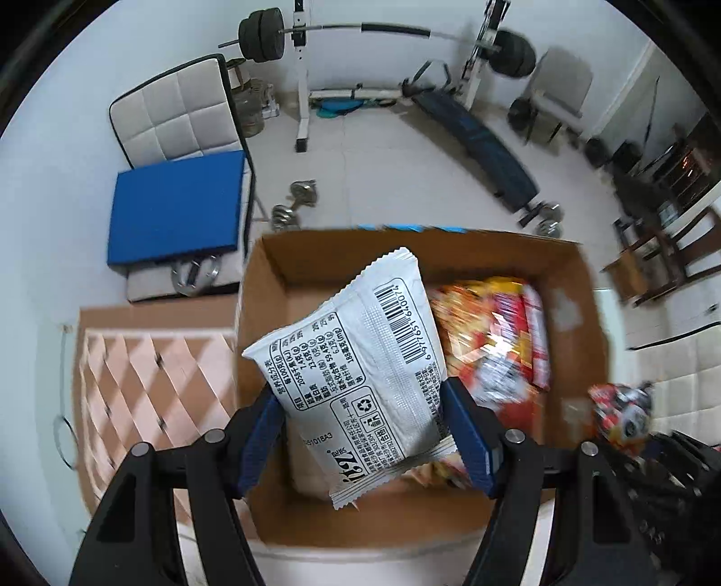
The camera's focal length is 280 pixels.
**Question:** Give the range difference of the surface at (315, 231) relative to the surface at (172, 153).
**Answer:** -37.8 centimetres.

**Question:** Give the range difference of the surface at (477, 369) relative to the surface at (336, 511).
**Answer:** 4.6 centimetres.

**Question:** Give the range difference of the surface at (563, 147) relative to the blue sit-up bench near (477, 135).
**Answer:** 37.2 centimetres.

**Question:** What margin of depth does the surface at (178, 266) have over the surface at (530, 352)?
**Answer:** 36.3 centimetres.

